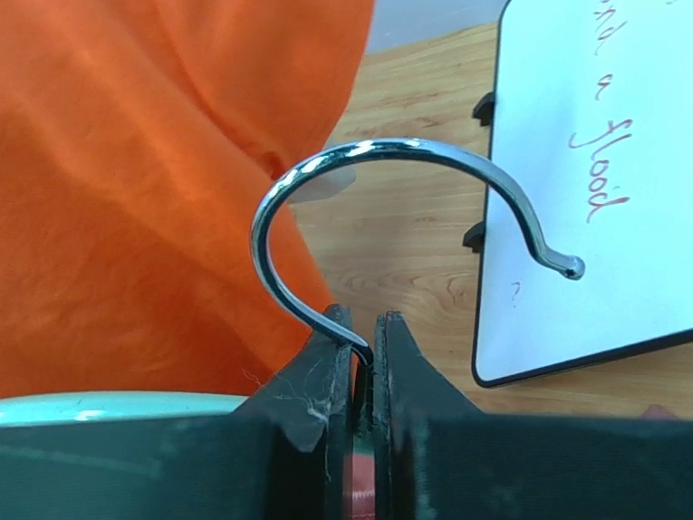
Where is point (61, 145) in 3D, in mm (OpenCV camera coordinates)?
(-141, -57, 293)

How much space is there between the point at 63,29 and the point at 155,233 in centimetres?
12.0

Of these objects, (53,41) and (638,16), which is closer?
(53,41)

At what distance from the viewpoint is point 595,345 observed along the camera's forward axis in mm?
345

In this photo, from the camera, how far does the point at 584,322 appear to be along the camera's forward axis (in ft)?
1.188

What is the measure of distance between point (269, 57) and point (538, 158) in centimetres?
25.4

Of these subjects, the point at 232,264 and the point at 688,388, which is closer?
the point at 232,264

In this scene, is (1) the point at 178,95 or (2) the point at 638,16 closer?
(1) the point at 178,95

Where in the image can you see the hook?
(397, 154)

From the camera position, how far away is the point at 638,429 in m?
0.034

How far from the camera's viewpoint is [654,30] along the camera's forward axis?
380 millimetres

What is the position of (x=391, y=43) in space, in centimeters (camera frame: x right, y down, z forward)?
(5.9, -27.6, 74.2)

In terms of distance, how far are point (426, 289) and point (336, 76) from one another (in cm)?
26.9

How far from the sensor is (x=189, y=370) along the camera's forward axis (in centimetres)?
42.8

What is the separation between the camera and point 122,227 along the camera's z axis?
13.48 inches

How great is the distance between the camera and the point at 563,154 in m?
0.438

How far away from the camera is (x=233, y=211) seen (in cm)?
32.3

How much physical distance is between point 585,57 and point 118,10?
0.345m
